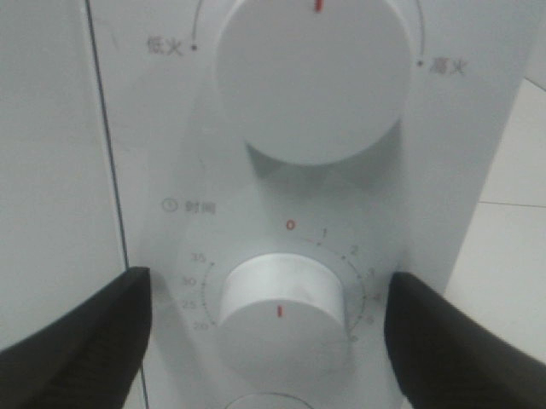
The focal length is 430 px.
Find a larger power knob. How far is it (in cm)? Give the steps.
Location: (310, 77)
Edge pixels: (217, 82), (409, 82)
Apparent size = 409 − 217 = 192 px
True size ≈ 3.5 cm
Depth = focal length × true size ÷ apparent size = 430 × 3.5 ÷ 192 = 7.8 cm
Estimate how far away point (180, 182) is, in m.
0.107
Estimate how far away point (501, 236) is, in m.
0.347
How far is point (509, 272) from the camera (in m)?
0.311
